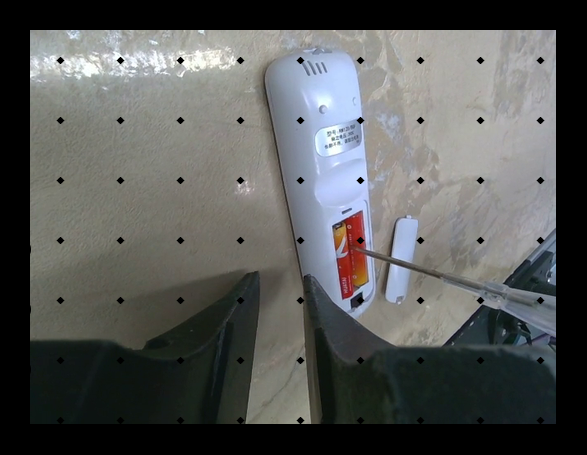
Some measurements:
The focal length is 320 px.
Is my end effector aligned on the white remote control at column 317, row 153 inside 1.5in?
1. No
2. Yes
1

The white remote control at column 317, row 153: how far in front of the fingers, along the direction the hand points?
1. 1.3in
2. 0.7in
1

